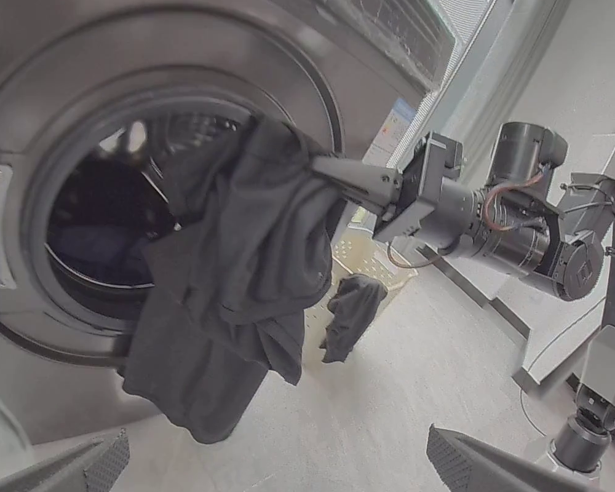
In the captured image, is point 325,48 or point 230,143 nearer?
point 230,143

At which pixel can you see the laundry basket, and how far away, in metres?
[360,253], 1.125 metres

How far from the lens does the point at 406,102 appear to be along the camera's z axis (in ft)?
1.364

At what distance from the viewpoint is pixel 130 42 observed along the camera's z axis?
19.1 centimetres

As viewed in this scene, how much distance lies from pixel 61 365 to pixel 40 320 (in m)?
0.086

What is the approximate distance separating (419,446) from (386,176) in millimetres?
935

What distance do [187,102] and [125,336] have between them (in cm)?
30.3

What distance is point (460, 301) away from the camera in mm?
2145

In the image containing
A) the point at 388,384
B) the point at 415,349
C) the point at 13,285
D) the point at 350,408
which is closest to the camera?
the point at 13,285

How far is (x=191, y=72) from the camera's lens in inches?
9.40

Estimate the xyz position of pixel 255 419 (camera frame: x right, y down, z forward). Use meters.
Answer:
(-0.116, 0.406, 0.679)

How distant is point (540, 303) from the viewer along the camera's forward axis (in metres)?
2.167

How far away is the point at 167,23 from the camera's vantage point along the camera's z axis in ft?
0.647

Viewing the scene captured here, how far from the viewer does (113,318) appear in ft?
1.129

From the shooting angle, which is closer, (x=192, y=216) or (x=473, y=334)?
(x=192, y=216)

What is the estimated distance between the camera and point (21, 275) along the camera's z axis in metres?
0.230

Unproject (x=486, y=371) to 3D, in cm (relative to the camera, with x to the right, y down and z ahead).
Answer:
(93.9, 62.8, 148.1)

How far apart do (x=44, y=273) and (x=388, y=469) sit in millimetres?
882
